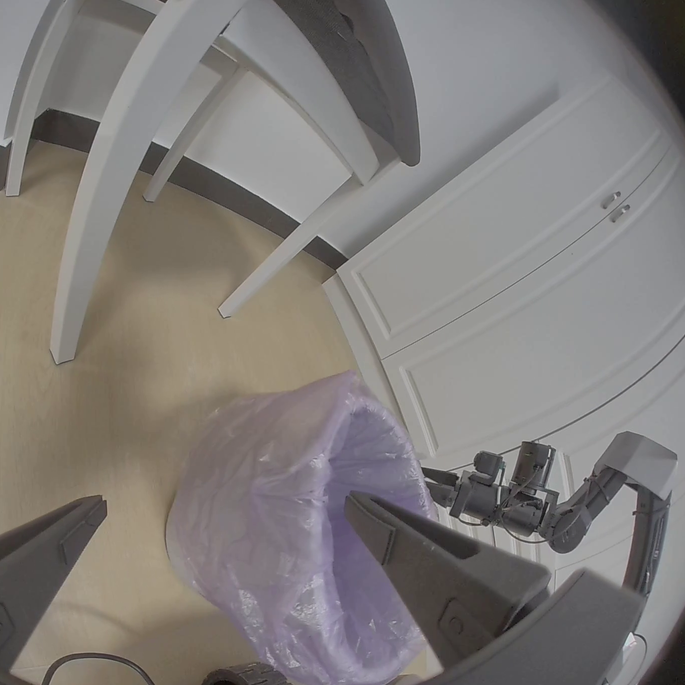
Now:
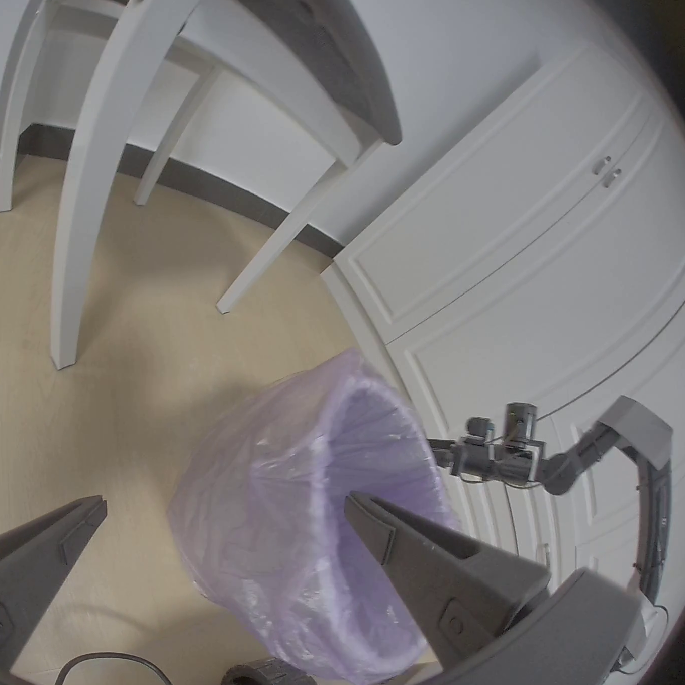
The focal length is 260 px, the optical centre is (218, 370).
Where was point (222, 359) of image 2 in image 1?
[221, 364]
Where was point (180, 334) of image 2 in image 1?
[181, 336]
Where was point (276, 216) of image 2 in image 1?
[284, 224]
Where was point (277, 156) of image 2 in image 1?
[289, 163]
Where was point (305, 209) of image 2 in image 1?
[317, 221]
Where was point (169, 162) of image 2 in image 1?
[182, 160]
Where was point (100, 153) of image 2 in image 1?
[125, 147]
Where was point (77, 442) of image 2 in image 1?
[72, 438]
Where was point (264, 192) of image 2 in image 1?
[273, 198]
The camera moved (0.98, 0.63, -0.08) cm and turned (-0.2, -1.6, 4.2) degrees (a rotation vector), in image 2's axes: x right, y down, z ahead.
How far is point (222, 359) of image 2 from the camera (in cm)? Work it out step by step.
Same point in image 1: (221, 364)
Lens distortion: small
Without the rotation = (221, 364) rotated by (0.2, 1.6, -4.2) degrees = (228, 363)
Disparity in x = 228 - 222 = 6 px, too small to triangulate
Estimated depth ≈ 47.3 cm
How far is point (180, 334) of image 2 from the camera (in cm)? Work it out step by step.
Same point in image 1: (181, 336)
Lens distortion: small
Without the rotation = (181, 336) rotated by (0.2, 1.6, -4.2) degrees = (186, 338)
Disparity in x = 186 - 180 = 6 px, too small to triangulate
Estimated depth ≈ 44.9 cm
